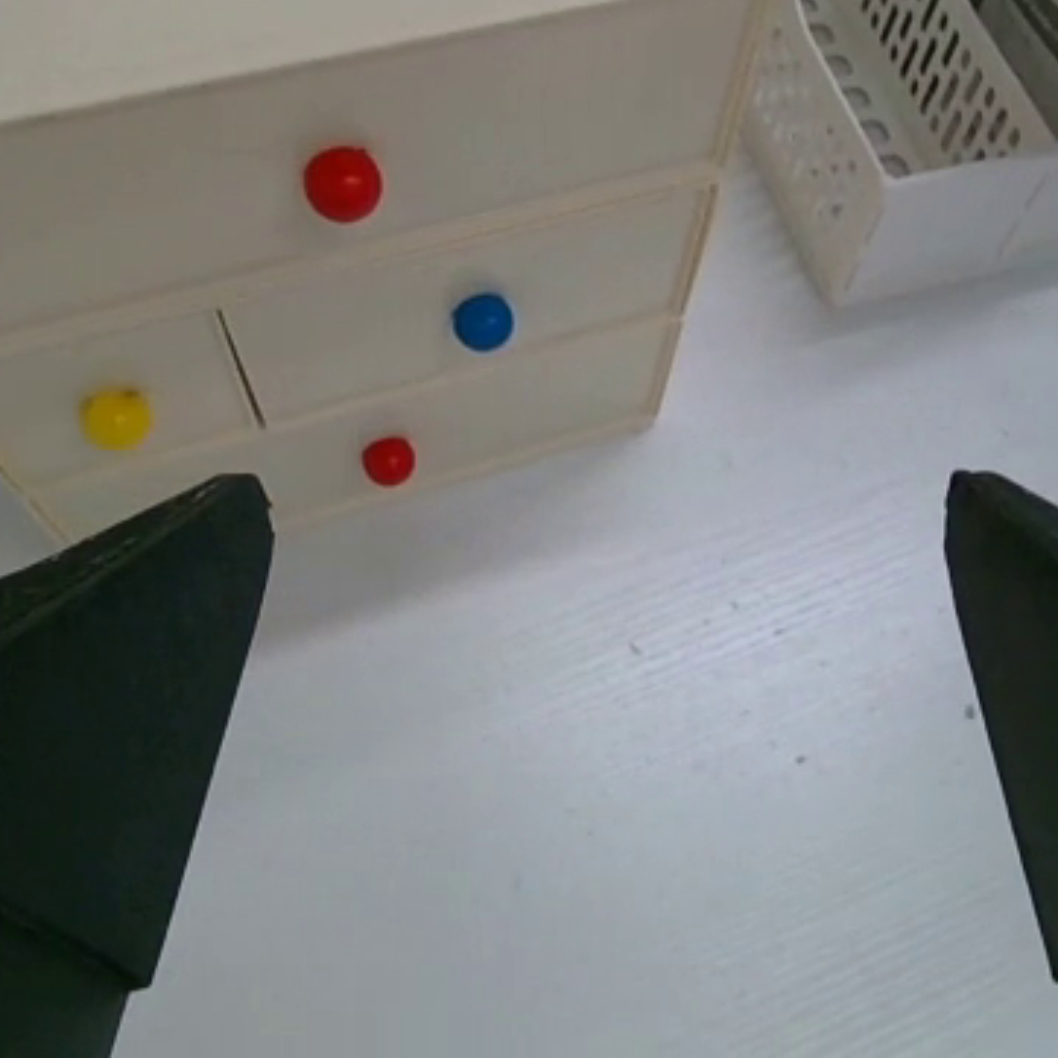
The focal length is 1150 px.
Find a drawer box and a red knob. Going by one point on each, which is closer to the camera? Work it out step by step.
Drawer box: at (565, 393), depth ≈ 43.2 cm
Red knob: at (337, 179), depth ≈ 27.6 cm
Compare the depths: 27.6 < 43.2
Answer: red knob
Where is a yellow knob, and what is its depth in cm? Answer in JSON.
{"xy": [118, 416], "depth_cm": 32.6}
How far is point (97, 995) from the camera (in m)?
0.106
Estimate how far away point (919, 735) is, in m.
0.429
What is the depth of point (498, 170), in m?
0.307
